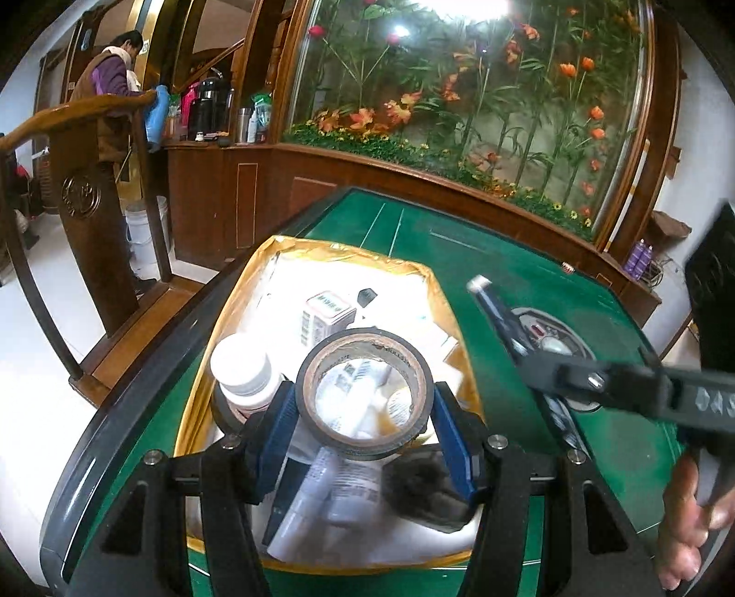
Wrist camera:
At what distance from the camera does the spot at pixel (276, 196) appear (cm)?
around 132.7 centimeters
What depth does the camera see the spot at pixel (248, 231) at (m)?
around 1.404 meters
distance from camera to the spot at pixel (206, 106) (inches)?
around 41.3 inches
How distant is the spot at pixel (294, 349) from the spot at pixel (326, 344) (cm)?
around 11.3 centimeters
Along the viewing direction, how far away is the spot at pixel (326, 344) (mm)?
around 122 millimeters
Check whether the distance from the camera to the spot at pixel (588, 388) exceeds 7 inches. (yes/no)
no
